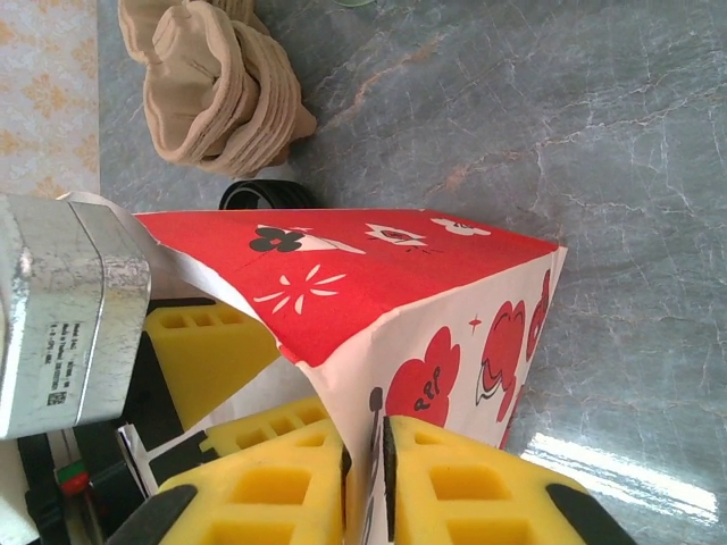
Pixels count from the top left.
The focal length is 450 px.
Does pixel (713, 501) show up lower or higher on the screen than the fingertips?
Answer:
lower
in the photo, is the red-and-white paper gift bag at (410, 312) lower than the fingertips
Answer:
nope
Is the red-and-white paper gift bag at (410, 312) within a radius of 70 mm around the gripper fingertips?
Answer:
yep
